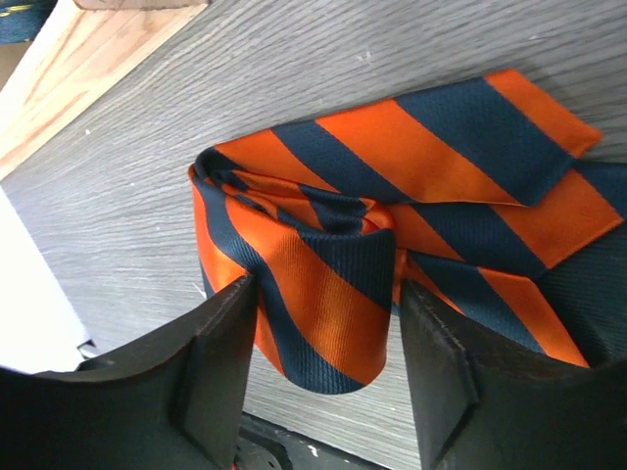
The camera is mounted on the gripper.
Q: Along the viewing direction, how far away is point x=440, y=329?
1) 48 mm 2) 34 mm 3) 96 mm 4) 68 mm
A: 3
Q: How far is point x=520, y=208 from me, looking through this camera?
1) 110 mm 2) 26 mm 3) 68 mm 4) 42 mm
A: 1
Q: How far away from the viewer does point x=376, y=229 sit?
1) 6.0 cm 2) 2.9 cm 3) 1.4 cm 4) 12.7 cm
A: 4
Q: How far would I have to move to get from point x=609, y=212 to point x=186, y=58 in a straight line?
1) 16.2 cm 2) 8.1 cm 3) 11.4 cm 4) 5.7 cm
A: 1
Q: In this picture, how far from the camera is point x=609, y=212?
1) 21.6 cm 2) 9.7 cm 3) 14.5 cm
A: 2
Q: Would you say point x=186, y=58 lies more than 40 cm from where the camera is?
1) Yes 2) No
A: 2
